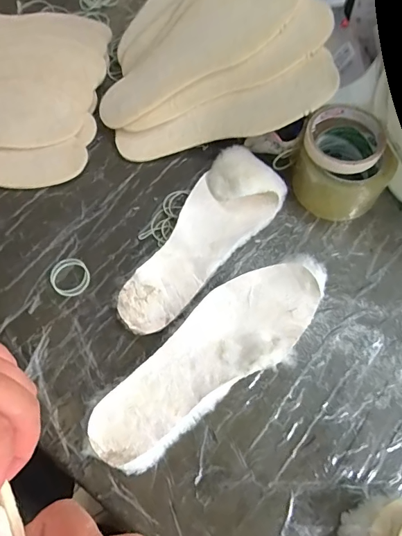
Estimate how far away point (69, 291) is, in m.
0.47
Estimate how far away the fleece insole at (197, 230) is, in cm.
46.1
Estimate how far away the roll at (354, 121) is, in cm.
45.8
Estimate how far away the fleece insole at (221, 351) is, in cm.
41.9
